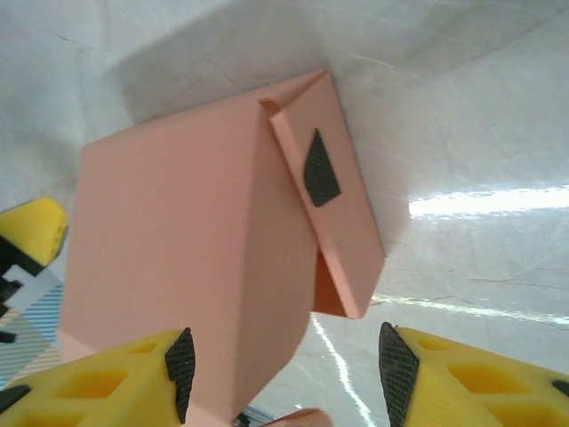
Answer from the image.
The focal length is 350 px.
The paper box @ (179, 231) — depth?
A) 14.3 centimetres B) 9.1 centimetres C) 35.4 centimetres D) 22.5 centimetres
A) 14.3 centimetres
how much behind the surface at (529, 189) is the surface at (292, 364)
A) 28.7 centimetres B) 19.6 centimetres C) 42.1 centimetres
B) 19.6 centimetres
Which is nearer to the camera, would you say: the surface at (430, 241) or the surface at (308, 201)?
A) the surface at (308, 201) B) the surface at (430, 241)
A) the surface at (308, 201)
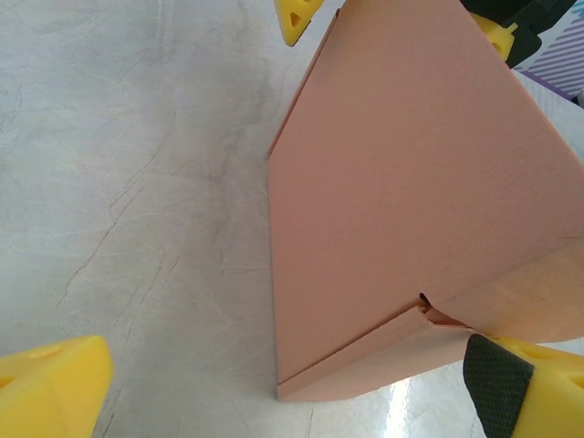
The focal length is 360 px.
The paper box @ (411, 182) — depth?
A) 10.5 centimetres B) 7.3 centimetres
A) 10.5 centimetres
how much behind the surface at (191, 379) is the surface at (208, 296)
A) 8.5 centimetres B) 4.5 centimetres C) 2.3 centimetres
C) 2.3 centimetres
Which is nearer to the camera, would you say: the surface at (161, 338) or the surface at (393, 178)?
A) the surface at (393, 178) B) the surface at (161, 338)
A) the surface at (393, 178)
